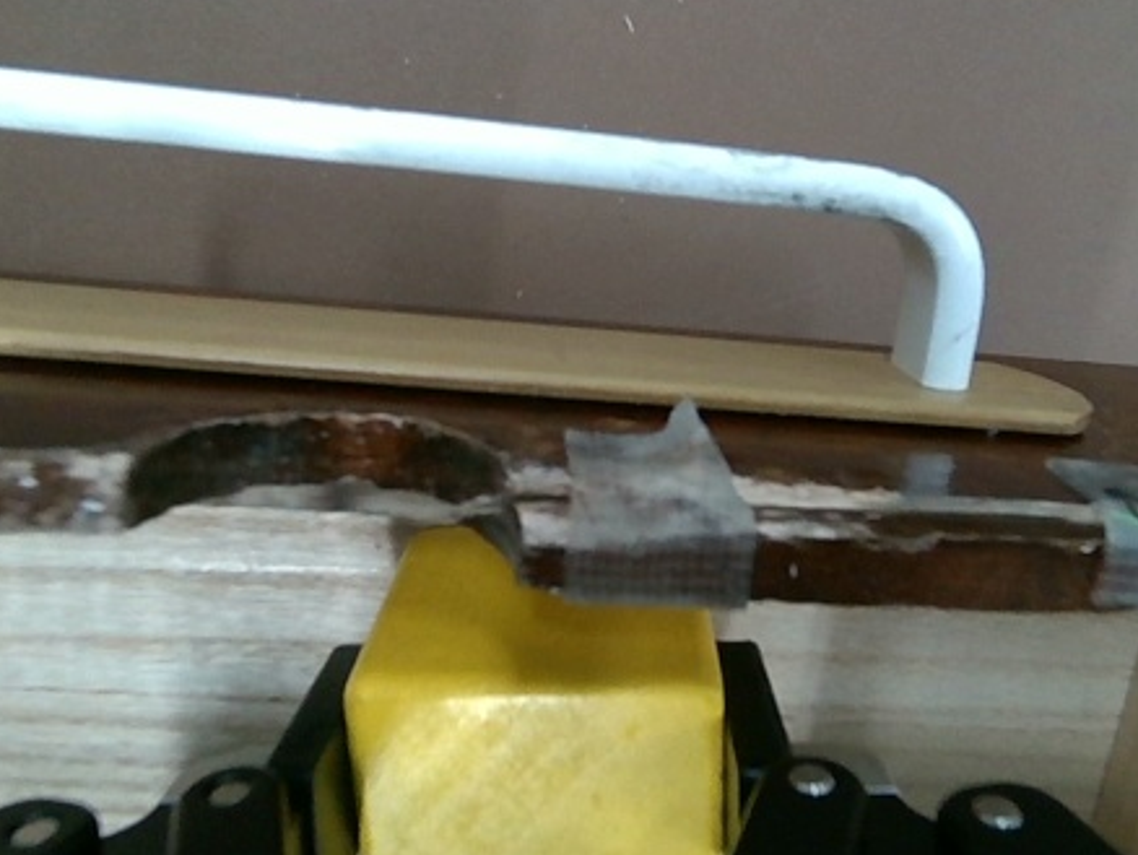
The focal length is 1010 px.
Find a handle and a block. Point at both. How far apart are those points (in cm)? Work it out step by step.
Handle: pixel (396, 144), depth ≈ 12.4 cm
Block: pixel (531, 762), depth ≈ 12.3 cm
Offset across the image ≈ 7.8 cm
Depth offset = 12.4 - 12.3 = 0.1 cm
Total distance = sqrt(offset across the image^2 + depth offset^2) = sqrt(7.8^2 + 0.1^2) = 7.8 cm
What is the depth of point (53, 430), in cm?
9.9
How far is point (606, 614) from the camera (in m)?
0.137
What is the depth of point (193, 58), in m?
0.256
